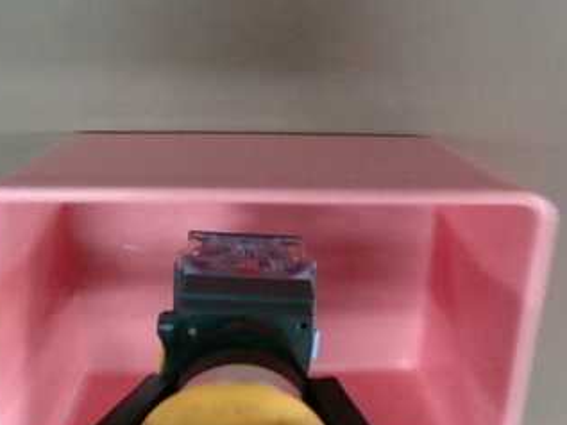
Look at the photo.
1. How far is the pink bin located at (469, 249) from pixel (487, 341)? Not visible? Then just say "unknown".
~0.029 meters
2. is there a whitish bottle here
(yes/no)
no
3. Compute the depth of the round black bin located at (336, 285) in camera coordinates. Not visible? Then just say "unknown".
unknown
